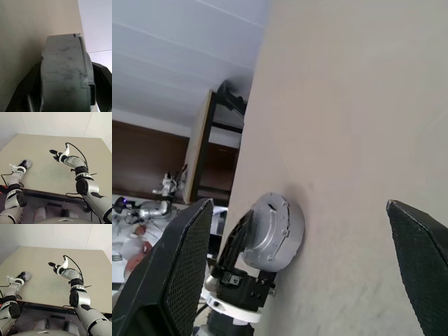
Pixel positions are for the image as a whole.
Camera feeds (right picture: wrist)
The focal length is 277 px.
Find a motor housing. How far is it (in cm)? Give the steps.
Location: (273, 230)
Opposite edges: (266, 271), (280, 195)
Size in pixels = √((280 - 266)² + (271 - 195)²) = 77 px
Actual size ≈ 8.7 cm
Depth = focal length · actual size / size in pixels = 277 · 8.7 / 77 = 31.3 cm
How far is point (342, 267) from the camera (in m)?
0.236
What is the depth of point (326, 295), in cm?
24.9
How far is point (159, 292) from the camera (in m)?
0.060
